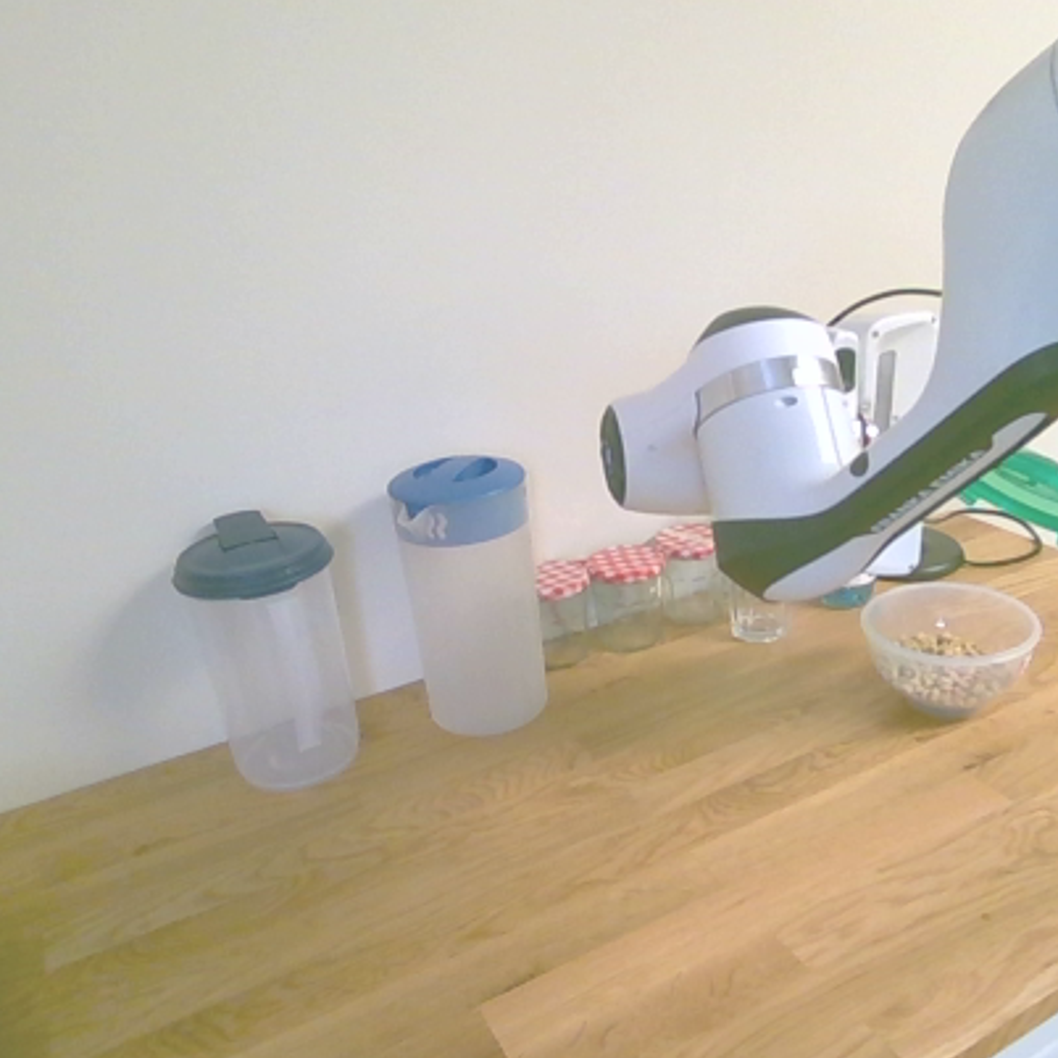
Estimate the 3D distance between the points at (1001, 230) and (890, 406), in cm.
31.3
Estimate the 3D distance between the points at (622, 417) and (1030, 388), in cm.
27.8
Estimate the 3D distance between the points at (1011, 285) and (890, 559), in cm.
36.2
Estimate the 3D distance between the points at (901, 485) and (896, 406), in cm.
25.0
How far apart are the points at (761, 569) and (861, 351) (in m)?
0.22
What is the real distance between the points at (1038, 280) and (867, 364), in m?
0.28
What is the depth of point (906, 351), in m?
0.75
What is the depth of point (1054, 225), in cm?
43.0
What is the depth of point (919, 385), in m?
0.76
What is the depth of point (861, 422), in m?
0.74
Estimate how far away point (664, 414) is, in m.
0.65
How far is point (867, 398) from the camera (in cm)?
73.4
